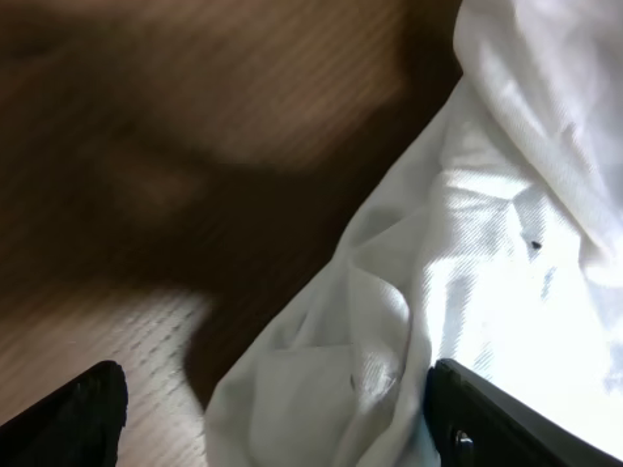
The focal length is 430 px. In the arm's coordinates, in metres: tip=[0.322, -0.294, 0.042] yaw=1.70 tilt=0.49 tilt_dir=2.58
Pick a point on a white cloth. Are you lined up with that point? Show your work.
White cloth: at (433, 277)
Going straight down, the gripper lands at: (228, 320)
Gap right in the picture ≈ 0.039 m
Gap up in the picture ≈ 0.022 m
Picture right, in the arm's axes = (cos(yaw), sin(yaw)) = (cos(1.70), sin(1.70)) = (-0.129, 0.992)
Picture up, in the arm's axes = (-sin(yaw), cos(yaw)) = (-0.992, -0.129)
Move = gap right * picture right + gap up * picture up = 0.039 * (-0.129, 0.992) + 0.022 * (-0.992, -0.129) = (-0.027, 0.036) m
Goal = tip + move = (0.322, -0.294) + (-0.027, 0.036) = (0.295, -0.258) m
Length of the move = sqrt((-0.027)^2 + 0.036^2) = 0.045 m
Lined up (within 0.02 m)? 0.045 >= 0.02, so no
